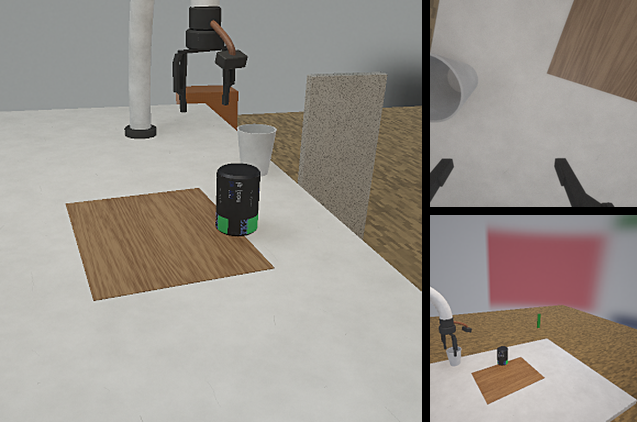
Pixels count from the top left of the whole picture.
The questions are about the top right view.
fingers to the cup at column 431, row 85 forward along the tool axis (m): 0.104
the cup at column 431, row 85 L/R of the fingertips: left
